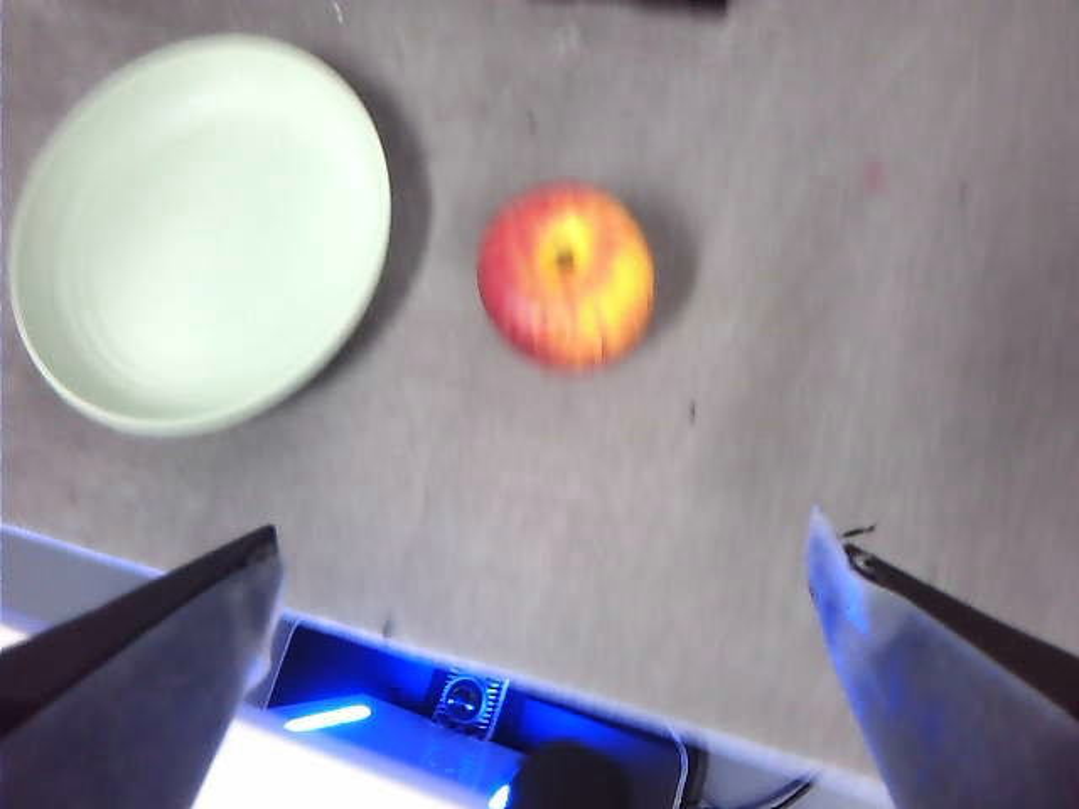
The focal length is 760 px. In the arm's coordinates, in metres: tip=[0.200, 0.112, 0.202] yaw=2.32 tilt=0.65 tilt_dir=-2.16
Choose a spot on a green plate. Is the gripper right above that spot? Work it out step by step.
Green plate: at (204, 228)
Where the gripper would land: (630, 582)
Offset right in the image ≈ -0.214 m
Offset up in the image ≈ 0.176 m
Image right, in the arm's axes = (cos(yaw), sin(yaw)) = (cos(2.32), sin(2.32)) = (-0.681, 0.732)
Image up, in the arm's axes = (-sin(yaw), cos(yaw)) = (-0.732, -0.681)
Move = offset right × image right + offset up × image up = -0.214 × (-0.681, 0.732) + 0.176 × (-0.732, -0.681) = (0.017, -0.277) m
New position = tip + move = (0.200, 0.112) + (0.017, -0.277) = (0.217, -0.165) m
Length of the move = √(0.017² + (-0.277)²) = 0.278 m
Lined up (within 0.02 m)? 0.278 ≥ 0.02, so no
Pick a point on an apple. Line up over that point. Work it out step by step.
Apple: at (569, 275)
Where the gripper would land: (630, 582)
Offset right in the image ≈ -0.017 m
Offset up in the image ≈ 0.111 m
Image right, in the arm's axes = (cos(yaw), sin(yaw)) = (cos(2.32), sin(2.32)) = (-0.681, 0.732)
Image up, in the arm's axes = (-sin(yaw), cos(yaw)) = (-0.732, -0.681)
Move = offset right × image right + offset up × image up = -0.017 × (-0.681, 0.732) + 0.111 × (-0.732, -0.681) = (-0.070, -0.088) m
New position = tip + move = (0.200, 0.112) + (-0.070, -0.088) = (0.130, 0.024) m
Length of the move = √((-0.070)² + (-0.088)²) = 0.112 m
Lined up to begin with (within 0.02 m)? 0.112 ≥ 0.02, so no
